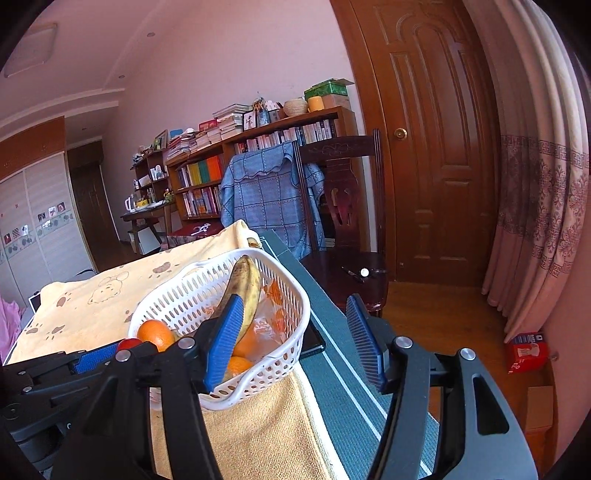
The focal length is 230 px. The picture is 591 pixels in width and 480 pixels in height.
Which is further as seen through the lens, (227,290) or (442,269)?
(442,269)

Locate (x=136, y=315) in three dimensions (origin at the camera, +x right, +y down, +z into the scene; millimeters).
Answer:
(-168, 79, 192)

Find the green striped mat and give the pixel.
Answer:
[332,369]

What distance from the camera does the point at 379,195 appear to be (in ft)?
3.02

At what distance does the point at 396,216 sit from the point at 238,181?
948 mm

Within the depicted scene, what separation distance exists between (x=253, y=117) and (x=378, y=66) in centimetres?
82.8

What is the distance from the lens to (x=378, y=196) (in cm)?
92.5

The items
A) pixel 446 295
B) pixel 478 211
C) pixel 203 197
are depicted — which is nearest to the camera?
pixel 478 211

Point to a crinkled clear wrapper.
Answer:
(268,321)

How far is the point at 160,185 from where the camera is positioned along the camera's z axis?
7.388 feet

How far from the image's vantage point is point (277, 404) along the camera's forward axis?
159 mm

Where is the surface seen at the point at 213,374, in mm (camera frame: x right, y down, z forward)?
(-30, 50, 72)

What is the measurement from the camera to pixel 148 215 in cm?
185.3

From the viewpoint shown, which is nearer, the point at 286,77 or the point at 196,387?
the point at 196,387

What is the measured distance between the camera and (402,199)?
1212mm

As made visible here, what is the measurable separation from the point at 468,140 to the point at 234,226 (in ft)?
4.11

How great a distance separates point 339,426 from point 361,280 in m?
0.69

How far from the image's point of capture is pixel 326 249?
1.14 meters

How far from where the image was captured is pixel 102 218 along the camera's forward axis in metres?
4.00
